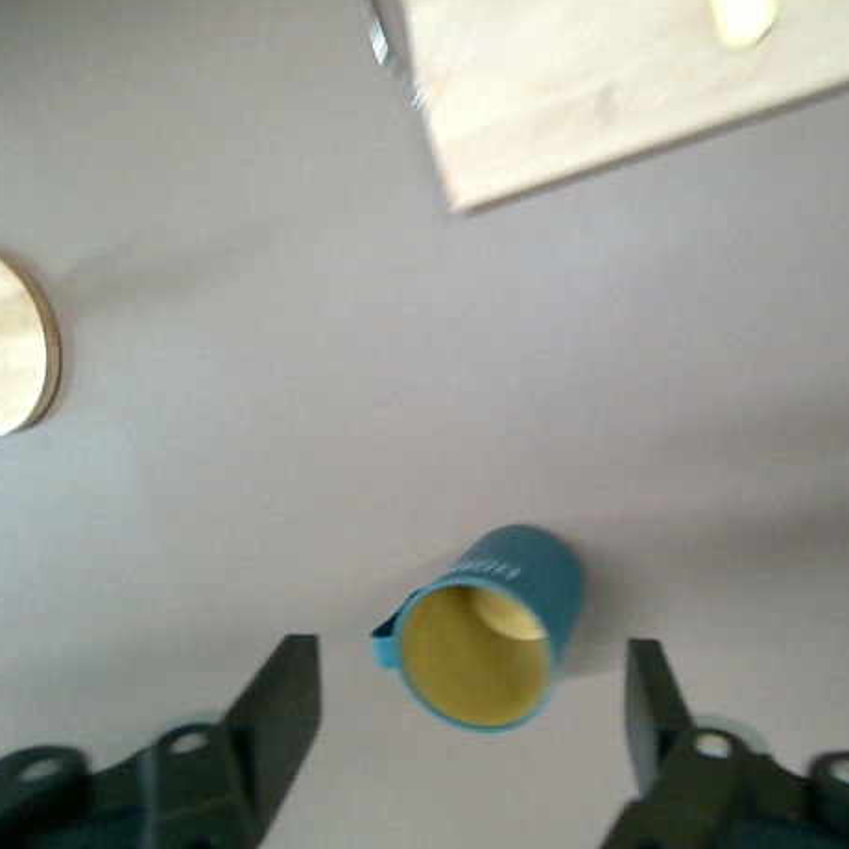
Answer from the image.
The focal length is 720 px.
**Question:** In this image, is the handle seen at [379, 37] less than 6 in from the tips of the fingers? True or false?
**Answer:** false

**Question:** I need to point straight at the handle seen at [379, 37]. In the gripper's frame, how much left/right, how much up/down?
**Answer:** left: 2.7 in, then up: 9.4 in

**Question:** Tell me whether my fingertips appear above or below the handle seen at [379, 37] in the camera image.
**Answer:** below

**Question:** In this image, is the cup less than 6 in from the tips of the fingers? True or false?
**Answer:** false

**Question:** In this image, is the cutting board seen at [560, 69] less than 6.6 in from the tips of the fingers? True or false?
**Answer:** false

